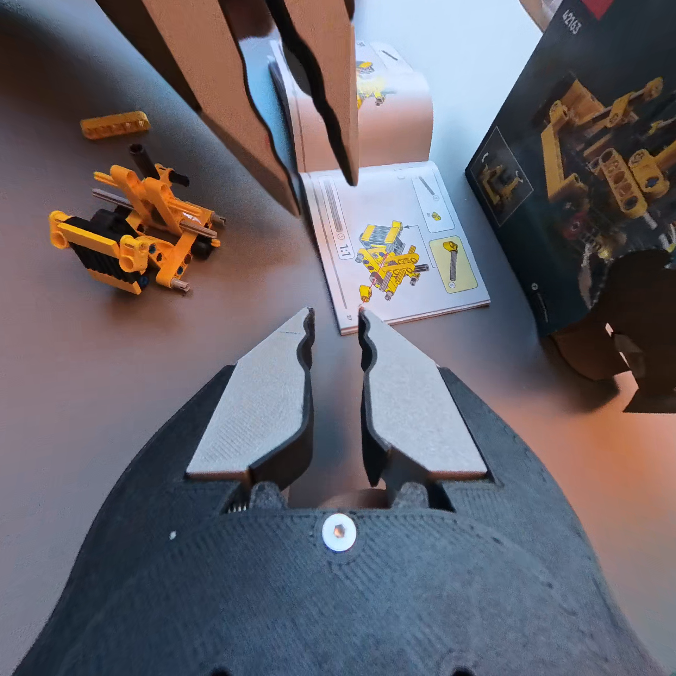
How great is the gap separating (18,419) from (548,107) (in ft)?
1.00

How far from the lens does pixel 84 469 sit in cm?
12.9

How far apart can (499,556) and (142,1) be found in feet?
0.61

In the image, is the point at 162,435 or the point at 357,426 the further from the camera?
the point at 357,426

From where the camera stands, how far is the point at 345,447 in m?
0.15

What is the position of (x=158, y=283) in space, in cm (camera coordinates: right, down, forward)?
(-10.2, -3.1, 16.1)

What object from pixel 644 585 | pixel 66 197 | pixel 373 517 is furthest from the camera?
pixel 66 197

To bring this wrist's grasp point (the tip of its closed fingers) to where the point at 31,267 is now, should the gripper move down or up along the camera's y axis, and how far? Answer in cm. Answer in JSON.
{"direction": "up", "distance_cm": 2.5}

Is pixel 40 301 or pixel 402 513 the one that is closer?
pixel 402 513

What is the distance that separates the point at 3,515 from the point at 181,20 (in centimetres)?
21.0

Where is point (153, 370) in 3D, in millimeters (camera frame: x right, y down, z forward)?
(-95, 17, 146)

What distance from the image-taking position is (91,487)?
127mm

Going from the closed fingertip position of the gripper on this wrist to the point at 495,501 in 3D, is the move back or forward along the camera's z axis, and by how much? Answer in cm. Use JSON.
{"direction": "back", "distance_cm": 9.4}

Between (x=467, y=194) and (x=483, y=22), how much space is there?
9.07 inches

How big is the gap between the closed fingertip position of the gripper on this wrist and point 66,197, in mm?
177

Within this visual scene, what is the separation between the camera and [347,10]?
4.62 inches

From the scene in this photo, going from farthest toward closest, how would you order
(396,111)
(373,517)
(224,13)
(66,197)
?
(396,111)
(66,197)
(224,13)
(373,517)

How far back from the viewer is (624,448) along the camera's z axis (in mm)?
165

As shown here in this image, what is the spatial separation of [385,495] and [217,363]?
11.0 cm

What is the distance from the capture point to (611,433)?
167 millimetres

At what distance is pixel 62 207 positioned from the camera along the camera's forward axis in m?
0.17

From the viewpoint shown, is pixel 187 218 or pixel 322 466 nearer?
pixel 322 466

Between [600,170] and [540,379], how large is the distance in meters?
0.11

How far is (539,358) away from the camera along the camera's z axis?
177 mm

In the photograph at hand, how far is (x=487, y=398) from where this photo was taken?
0.540ft

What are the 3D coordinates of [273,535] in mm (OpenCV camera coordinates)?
(-11, 34, 49)

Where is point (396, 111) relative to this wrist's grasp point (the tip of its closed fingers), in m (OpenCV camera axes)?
(0.041, -0.142, 0.043)
